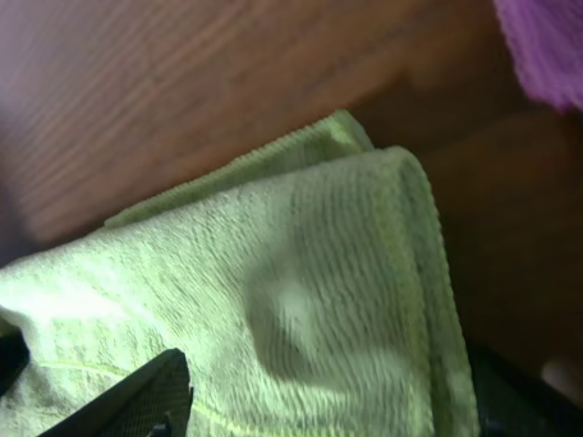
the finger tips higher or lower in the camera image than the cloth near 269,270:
lower
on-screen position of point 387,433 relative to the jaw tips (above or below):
below
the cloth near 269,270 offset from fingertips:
left by 13 millimeters, up by 19 millimeters and forward by 17 millimeters
